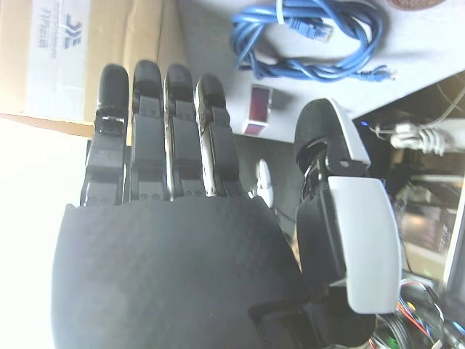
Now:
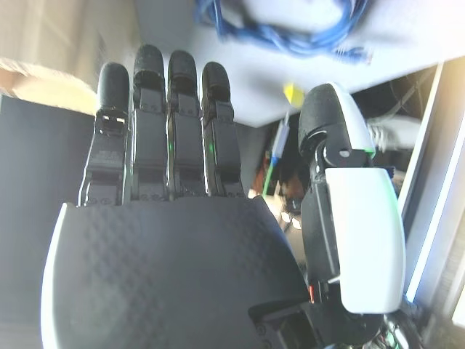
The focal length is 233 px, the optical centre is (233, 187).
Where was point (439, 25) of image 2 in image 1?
[458, 34]
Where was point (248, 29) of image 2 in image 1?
[280, 64]
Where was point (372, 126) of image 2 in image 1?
[424, 129]
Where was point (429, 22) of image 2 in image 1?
[446, 34]
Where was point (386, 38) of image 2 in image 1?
[408, 53]
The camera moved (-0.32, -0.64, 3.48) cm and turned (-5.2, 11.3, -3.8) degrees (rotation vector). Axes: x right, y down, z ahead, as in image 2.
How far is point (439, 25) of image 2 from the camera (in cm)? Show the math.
Same point in image 1: (458, 34)
Lens distortion: too large to triangulate
Depth ≈ 18.1 cm
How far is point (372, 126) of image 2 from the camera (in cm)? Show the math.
Same point in image 1: (424, 129)
Lens distortion: too large to triangulate
Depth ≈ 108.9 cm
